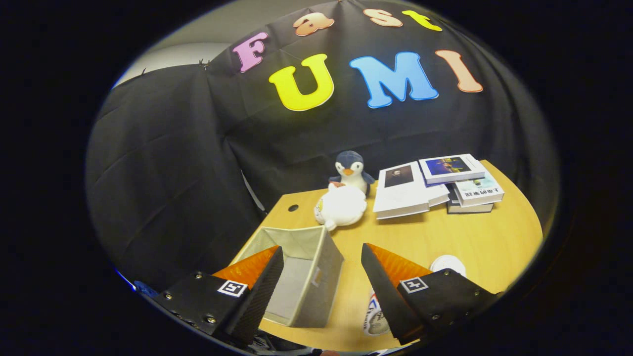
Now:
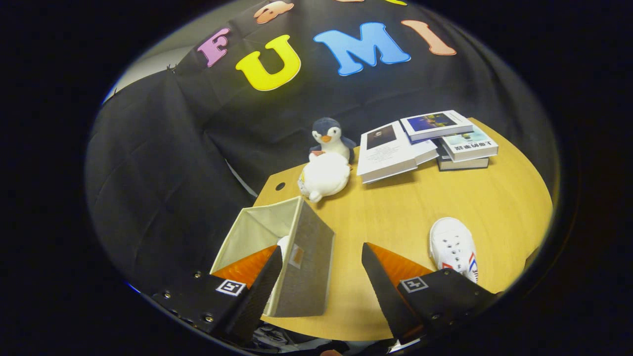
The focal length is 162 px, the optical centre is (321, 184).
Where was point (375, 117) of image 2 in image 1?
[394, 152]
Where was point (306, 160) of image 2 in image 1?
[324, 187]
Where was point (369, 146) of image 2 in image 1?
[387, 184]
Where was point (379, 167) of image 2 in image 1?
[395, 207]
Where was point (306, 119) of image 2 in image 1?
[328, 146]
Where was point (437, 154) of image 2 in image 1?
[448, 198]
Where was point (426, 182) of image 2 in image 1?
[434, 222]
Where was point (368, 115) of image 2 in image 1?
[387, 150]
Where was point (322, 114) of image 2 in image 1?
[345, 144]
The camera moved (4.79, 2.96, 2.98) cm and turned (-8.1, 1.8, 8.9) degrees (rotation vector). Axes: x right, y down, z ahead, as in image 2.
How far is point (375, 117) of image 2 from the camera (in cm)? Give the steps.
Same point in image 1: (394, 152)
Lens distortion: too large to triangulate
Estimated depth ≈ 67.0 cm
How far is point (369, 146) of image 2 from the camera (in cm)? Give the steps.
Same point in image 1: (387, 184)
Lens distortion: too large to triangulate
Estimated depth ≈ 52.8 cm
